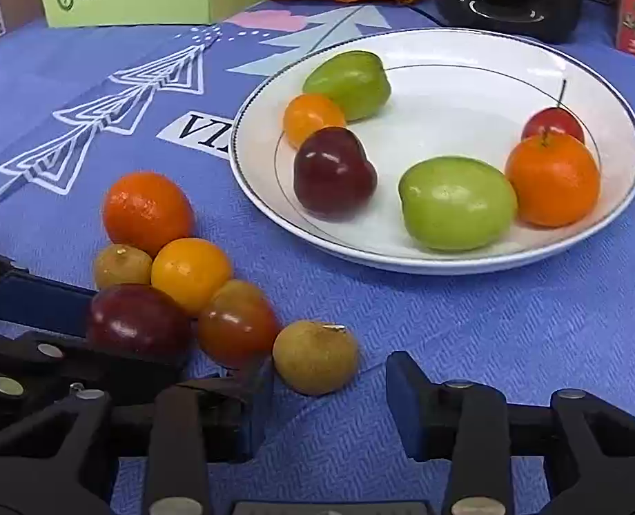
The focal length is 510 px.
distance between the spot at pixel 584,347 and the dark red plum @ 134,322: 15.1 cm
line length the small brown longan @ 315,358 to the spot at pixel 632,256: 14.1 cm
the spot at pixel 172,107 range from camera: 31.1 cm
Euclidean distance the white plate @ 442,263 to the spot at pixel 625,180: 9.6 cm
